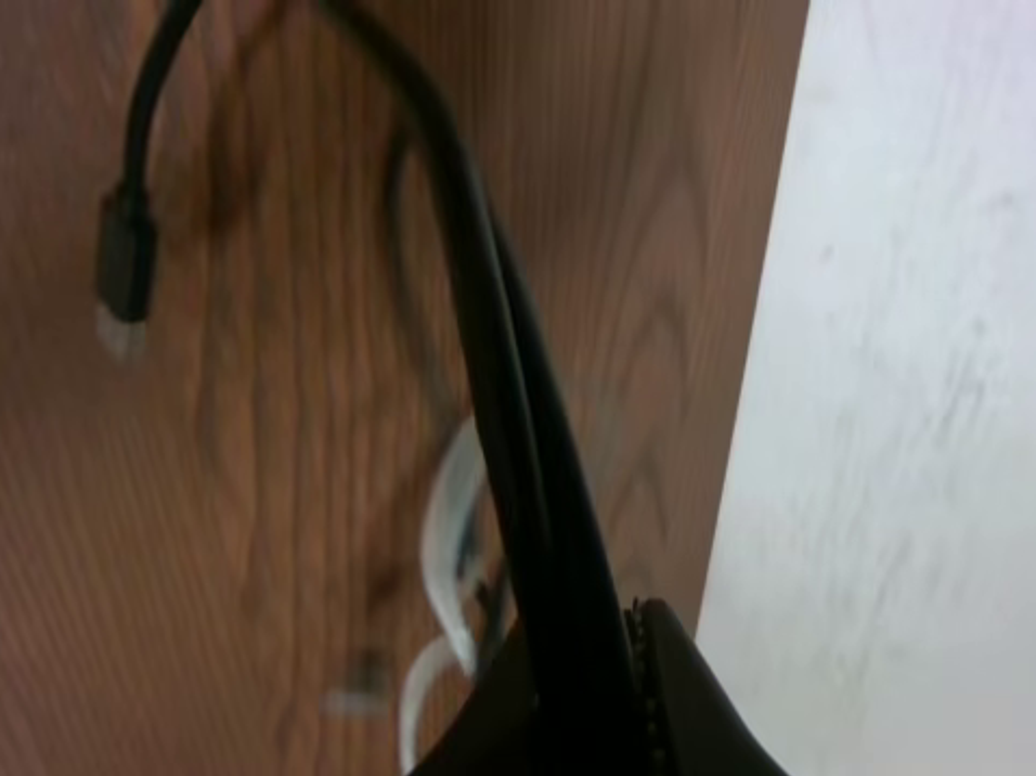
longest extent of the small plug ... 55 millimeters
